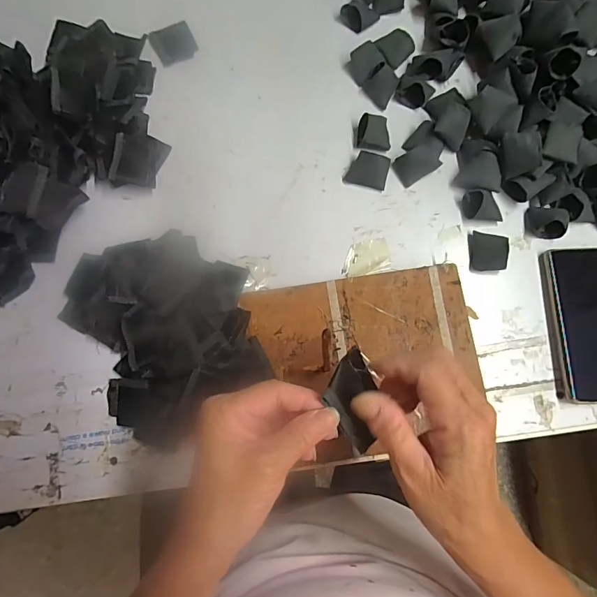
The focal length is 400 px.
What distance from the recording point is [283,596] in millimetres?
265

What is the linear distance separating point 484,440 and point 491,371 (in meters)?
0.223

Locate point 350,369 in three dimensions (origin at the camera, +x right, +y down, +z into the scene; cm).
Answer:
(3.4, 4.6, 25.7)

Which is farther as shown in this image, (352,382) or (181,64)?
(181,64)

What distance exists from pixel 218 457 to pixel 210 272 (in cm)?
23.4

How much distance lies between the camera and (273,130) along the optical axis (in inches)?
18.75

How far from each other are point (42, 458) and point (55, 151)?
12.62 inches

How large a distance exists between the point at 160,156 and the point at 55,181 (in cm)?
11.2

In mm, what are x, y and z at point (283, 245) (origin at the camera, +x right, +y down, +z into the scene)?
(-16, -59, 443)

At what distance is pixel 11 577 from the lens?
1122 millimetres

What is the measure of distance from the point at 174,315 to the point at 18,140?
25.0cm

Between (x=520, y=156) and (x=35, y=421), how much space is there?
0.571 metres

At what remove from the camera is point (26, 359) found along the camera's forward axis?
42.6cm

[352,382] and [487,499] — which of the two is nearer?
[487,499]

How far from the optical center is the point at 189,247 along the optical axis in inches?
17.04

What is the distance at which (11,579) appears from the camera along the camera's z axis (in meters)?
1.122

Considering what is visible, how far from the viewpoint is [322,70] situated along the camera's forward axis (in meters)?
0.492

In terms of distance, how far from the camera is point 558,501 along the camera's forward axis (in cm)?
91.3

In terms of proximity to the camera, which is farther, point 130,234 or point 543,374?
point 130,234

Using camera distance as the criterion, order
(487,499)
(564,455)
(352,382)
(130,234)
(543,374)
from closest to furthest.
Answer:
(487,499) < (352,382) < (543,374) < (130,234) < (564,455)

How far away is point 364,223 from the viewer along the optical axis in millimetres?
444

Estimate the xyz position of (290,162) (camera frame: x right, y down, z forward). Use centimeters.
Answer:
(-0.8, -15.8, 46.5)

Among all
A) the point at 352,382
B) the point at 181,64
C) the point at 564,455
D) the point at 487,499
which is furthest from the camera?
the point at 564,455
